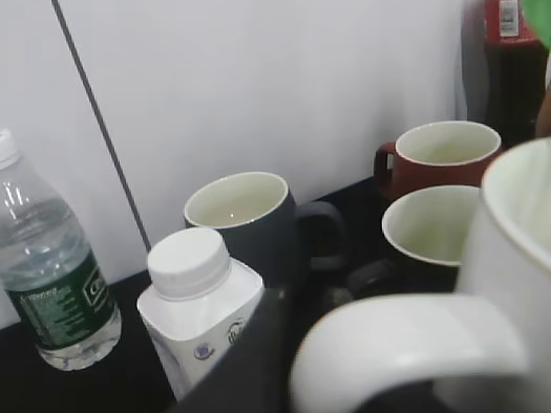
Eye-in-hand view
> Which of the white carton at (202, 314) and the point at (391, 218) is the camera farther from?
The point at (391, 218) is the farther one.
> Compute the depth of the point at (217, 47) in camera coordinates.
Maybe 41.8 cm.
> Using depth, how far is the point at (77, 209) from the white carton at (202, 314)?
Roughly 22.4 cm in a straight line.
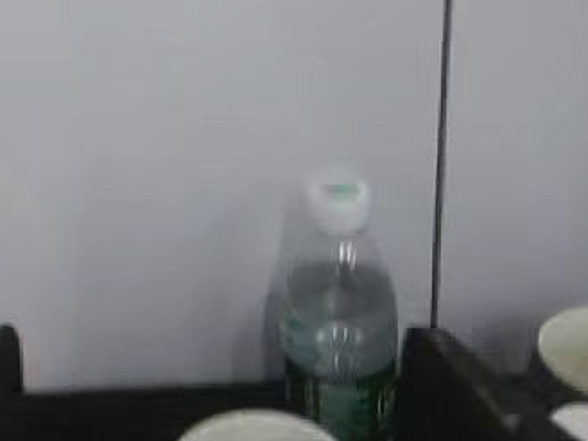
> Compute the depth of the point at (101, 377) in camera coordinates.
Maybe 53.7 cm.
> Using depth, how far is the point at (377, 230) from the point at (273, 321)?
Roughly 8.4 cm in a straight line.
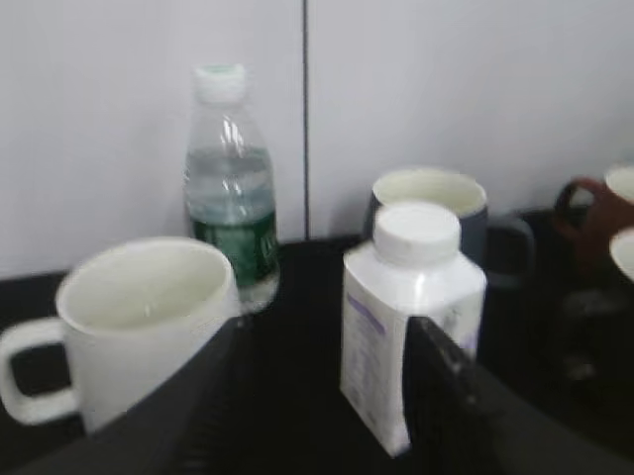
> Compute the depth of the point at (38, 270) in camera coordinates.
Maybe 49.3 cm.
> Using depth, how far is the point at (296, 105) from the point at (499, 68)?
Roughly 22.4 cm in a straight line.
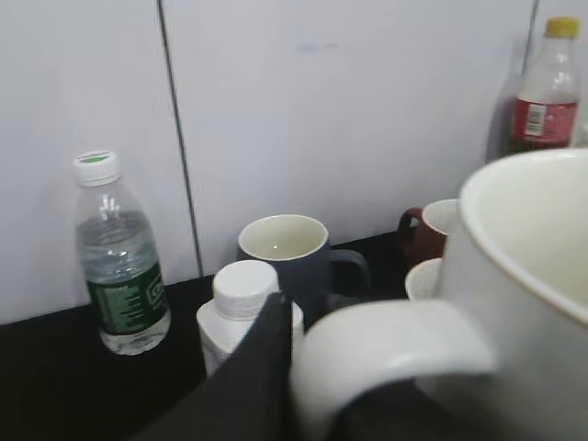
> Compute the depth of the small white bottle at (244, 313) in camera coordinates.
Maybe 25.2 cm.
> Using depth, how far is the point at (163, 323) from the small white bottle at (244, 313)?
Roughly 15.4 cm in a straight line.
